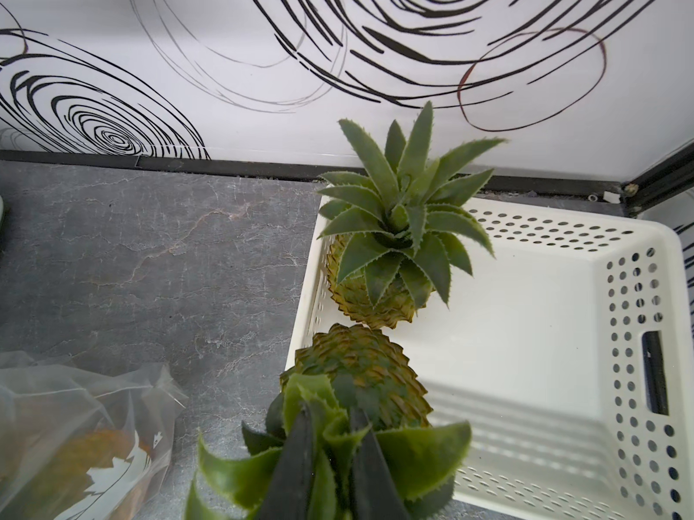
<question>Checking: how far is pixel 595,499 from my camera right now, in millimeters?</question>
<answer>Pixel 595,499 sits about 292 millimeters away.</answer>
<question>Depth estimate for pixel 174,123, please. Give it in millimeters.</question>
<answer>396 millimeters.</answer>
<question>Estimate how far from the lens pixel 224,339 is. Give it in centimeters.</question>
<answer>36.4 centimeters, roughly.</answer>
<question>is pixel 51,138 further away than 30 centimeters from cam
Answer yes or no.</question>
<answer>Yes.</answer>
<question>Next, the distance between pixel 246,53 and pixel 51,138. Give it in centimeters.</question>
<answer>About 41.6 centimeters, straight-line.</answer>
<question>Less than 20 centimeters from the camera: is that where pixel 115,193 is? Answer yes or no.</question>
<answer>No.</answer>
